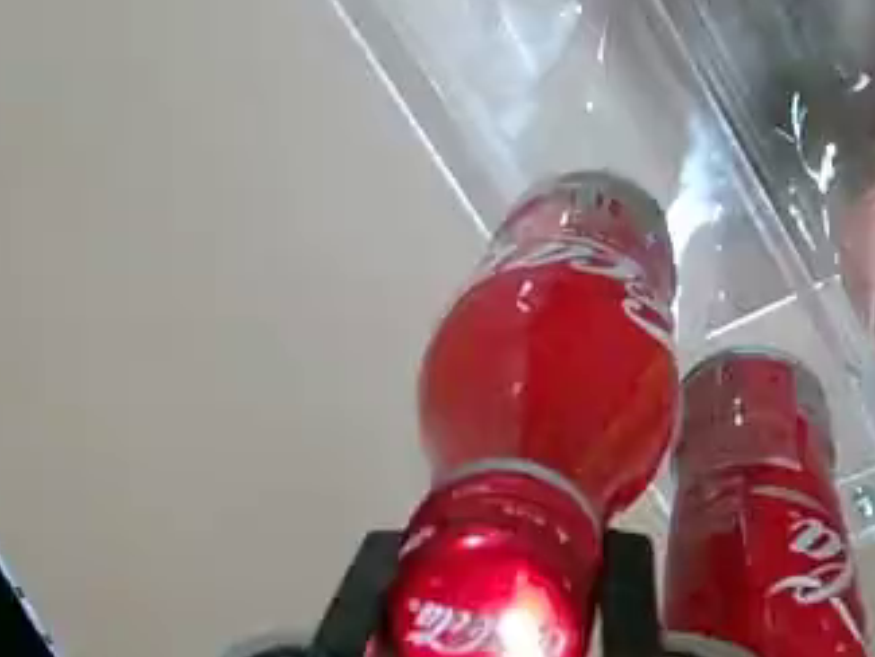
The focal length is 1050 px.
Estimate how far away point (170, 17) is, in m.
0.484
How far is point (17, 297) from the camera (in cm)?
55.8
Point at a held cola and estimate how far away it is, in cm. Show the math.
Position in the image: (547, 391)
Endpoints: (422, 428), (665, 457)
Size in the image = √((665 − 422)² + (457 − 428)²) = 245 px
True size ≈ 4.2 cm
Distance = focal length × true size / size in the image = 1050 × 4.2 / 245 = 18.0 cm
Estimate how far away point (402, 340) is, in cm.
54.5
